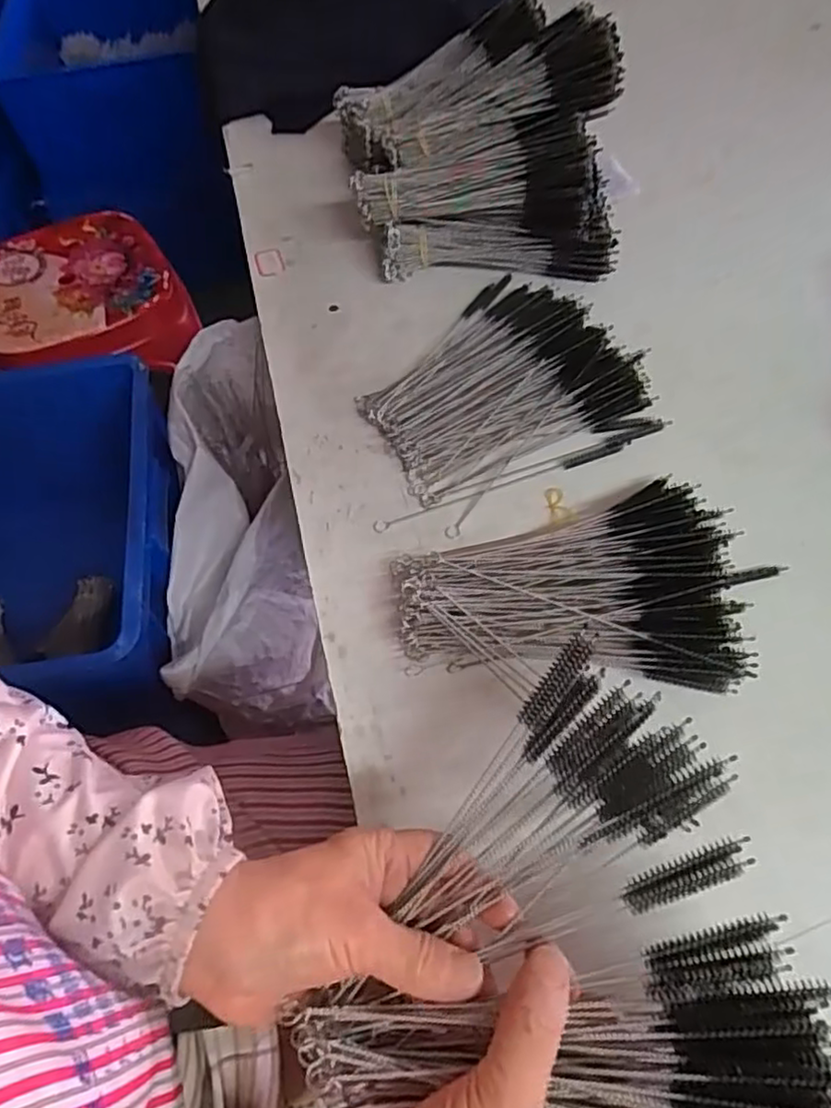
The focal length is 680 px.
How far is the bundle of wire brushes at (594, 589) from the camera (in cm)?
42.1
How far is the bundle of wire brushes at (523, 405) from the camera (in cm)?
52.5
